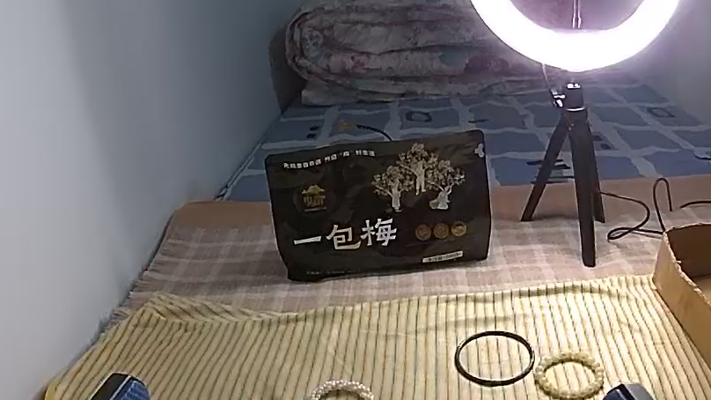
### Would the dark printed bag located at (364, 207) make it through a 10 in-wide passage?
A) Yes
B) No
A)

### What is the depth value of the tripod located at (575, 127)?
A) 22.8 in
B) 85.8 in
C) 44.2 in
A)

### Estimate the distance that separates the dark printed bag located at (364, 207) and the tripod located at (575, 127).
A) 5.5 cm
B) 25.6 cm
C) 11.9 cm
B)

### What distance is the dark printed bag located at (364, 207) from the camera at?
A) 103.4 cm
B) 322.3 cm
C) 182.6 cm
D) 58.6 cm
D)

